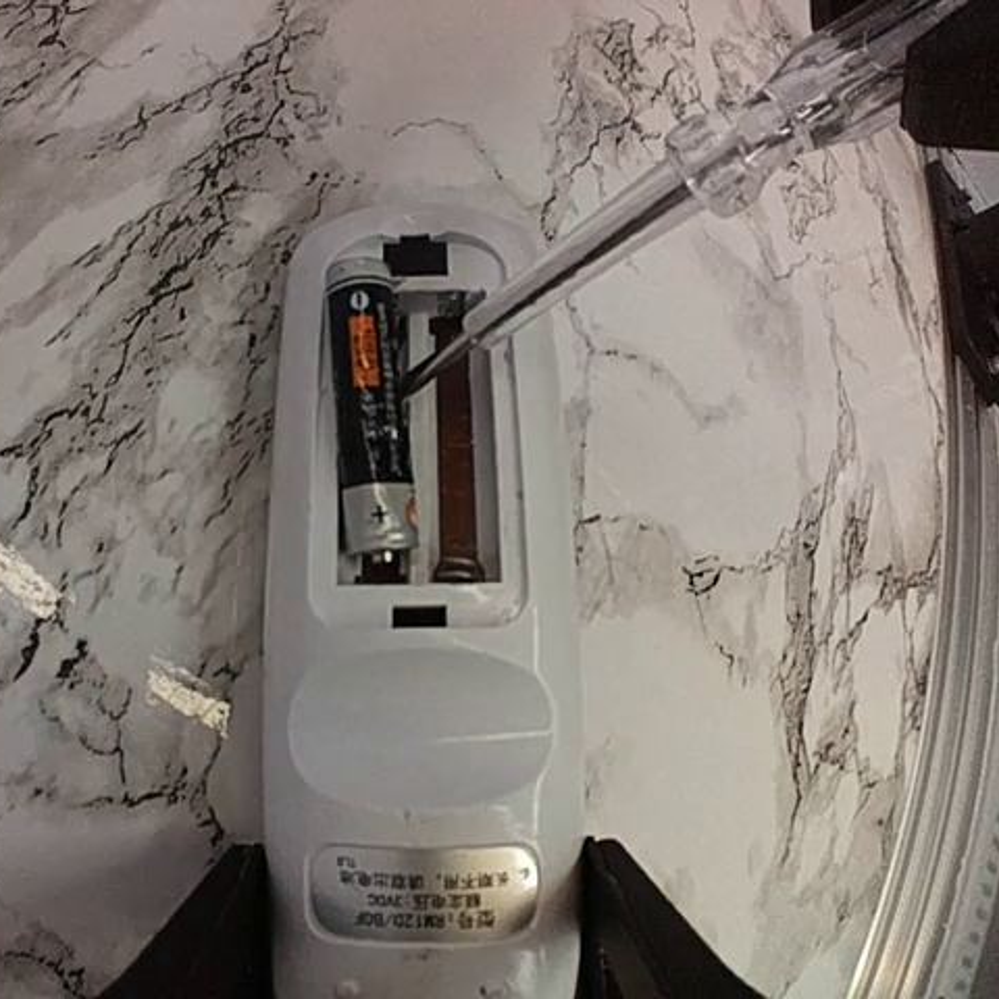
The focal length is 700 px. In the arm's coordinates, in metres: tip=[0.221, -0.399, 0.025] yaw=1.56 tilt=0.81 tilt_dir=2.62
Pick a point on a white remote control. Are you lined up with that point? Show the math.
White remote control: pixel (415, 729)
Where the gripper would land, going straight down: (423, 879)
Offset right in the picture ≈ -0.008 m
Offset up in the picture ≈ 0.023 m
Picture right, in the arm's axes = (cos(yaw), sin(yaw)) = (cos(1.56), sin(1.56)) = (0.011, 1.000)
Picture up, in the arm's axes = (-sin(yaw), cos(yaw)) = (-1.000, 0.011)
Move = offset right * picture right + offset up * picture up = -0.008 * (0.011, 1.000) + 0.023 * (-1.000, 0.011) = (-0.023, -0.008) m
Goal = tip + move = (0.221, -0.399) + (-0.023, -0.008) = (0.198, -0.407) m
Distance to move = sqrt((-0.023)^2 + (-0.008)^2) = 0.024 m
Lined up (within 0.02 m)? 0.024 >= 0.02, so no
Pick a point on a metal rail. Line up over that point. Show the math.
Metal rail: pixel (966, 625)
Where the gripper would land, going straight down: (423, 879)
Offset right in the picture ≈ 0.256 m
Offset up in the picture ≈ 0.037 m
Picture right, in the arm's axes = (cos(yaw), sin(yaw)) = (cos(1.56), sin(1.56)) = (0.011, 1.000)
Picture up, in the arm's axes = (-sin(yaw), cos(yaw)) = (-1.000, 0.011)
Move = offset right * picture right + offset up * picture up = 0.256 * (0.011, 1.000) + 0.037 * (-1.000, 0.011) = (-0.034, 0.256) m
Goal = tip + move = (0.221, -0.399) + (-0.034, 0.256) = (0.187, -0.143) m
Distance to move = sqrt((-0.034)^2 + 0.256^2) = 0.258 m
Lined up before moving (within 0.02 m)? 0.258 >= 0.02, so no
